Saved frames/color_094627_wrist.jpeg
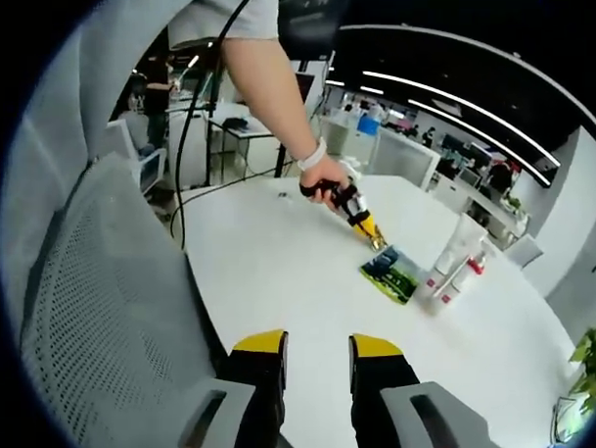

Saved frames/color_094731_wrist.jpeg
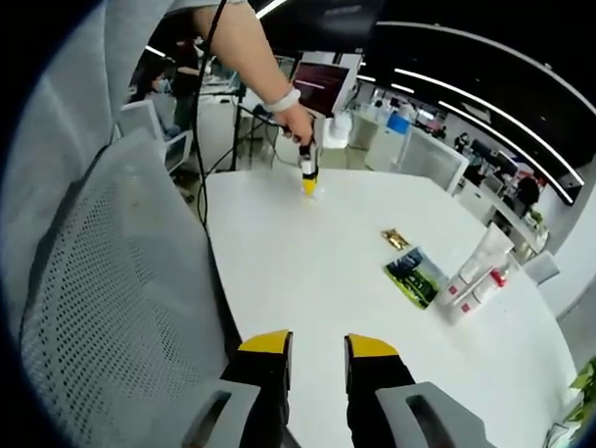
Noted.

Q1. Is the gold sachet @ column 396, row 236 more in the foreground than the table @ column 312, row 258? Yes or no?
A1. No

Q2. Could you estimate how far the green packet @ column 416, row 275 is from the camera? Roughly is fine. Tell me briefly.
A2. It's roughly 0.4 m from the lens.

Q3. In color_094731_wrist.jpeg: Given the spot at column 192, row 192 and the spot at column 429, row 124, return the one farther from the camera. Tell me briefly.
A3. The spot at column 429, row 124, by depth.

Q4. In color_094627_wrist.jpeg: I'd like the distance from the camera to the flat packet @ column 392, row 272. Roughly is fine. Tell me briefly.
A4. 0.4 m from the camera.

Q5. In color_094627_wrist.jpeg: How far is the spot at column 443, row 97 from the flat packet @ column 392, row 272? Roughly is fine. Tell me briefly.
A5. My estimate is 5.8 m.

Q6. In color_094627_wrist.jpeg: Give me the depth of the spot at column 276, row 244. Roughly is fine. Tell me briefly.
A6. Close to 0.4 m.

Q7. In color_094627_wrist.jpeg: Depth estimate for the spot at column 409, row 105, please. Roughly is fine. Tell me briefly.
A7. I'd estimate 4.3 m.

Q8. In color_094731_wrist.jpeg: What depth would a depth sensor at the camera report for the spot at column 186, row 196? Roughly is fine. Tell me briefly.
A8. That's 1.5 m.

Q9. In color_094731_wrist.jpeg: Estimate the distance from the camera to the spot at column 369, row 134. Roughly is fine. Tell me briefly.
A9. 3.4 m, roughly.

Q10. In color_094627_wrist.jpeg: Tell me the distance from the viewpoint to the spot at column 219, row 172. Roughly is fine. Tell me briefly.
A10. The spot at column 219, row 172 sits about 2.1 m away.

